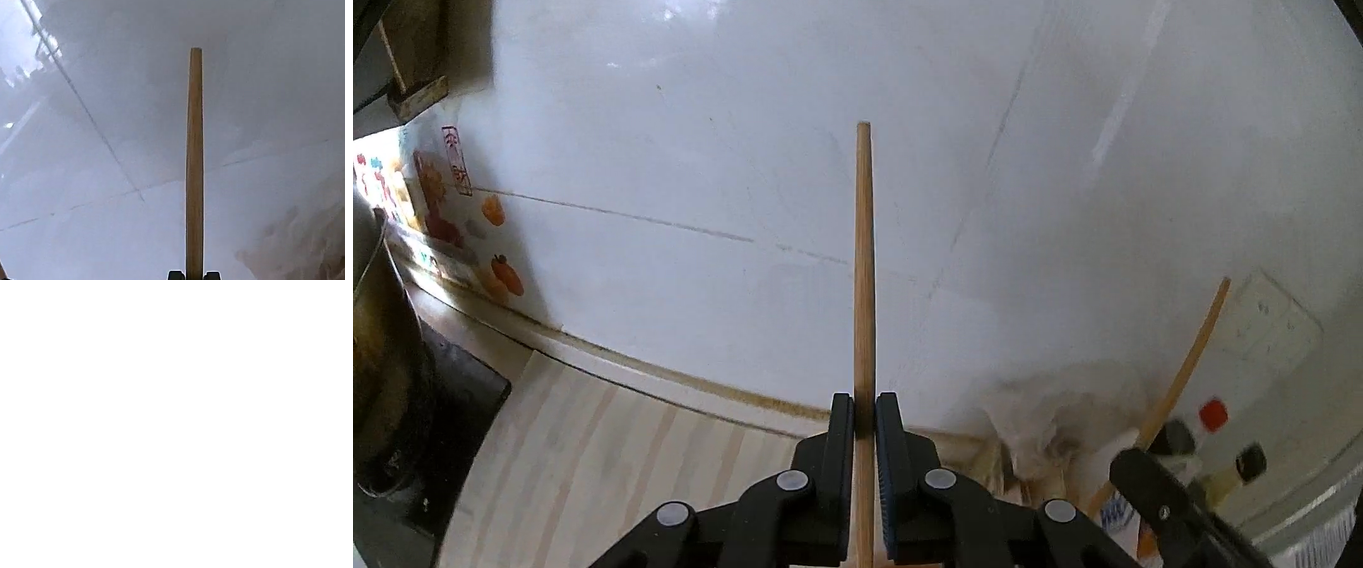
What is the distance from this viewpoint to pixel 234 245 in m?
0.293

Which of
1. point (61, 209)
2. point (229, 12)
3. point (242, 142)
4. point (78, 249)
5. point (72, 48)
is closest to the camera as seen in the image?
point (229, 12)

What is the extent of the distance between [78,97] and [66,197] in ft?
0.346

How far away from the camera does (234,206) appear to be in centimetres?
26.5

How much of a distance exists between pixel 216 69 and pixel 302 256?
6.57 inches

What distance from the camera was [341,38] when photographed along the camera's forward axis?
0.578ft

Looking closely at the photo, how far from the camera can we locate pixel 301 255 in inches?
9.29

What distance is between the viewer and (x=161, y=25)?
19.0cm

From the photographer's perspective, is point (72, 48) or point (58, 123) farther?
point (58, 123)

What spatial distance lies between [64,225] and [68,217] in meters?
0.015

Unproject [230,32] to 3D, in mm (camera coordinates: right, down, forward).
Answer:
(35, -68, 187)

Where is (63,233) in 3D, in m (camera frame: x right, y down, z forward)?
(-0.117, 0.095, 0.309)

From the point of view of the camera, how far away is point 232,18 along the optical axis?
18.2 cm

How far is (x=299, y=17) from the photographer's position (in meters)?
0.175

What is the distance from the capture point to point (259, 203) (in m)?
0.260

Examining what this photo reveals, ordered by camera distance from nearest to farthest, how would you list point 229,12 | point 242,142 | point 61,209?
point 229,12
point 242,142
point 61,209

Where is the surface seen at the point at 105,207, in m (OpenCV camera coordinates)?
(-0.062, 0.061, 0.281)

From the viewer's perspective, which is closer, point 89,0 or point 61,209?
point 89,0

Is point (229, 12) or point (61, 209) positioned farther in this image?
point (61, 209)

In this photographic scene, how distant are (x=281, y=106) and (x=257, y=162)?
5.1 cm

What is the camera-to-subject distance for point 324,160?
0.750ft

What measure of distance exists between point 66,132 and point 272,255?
199 millimetres
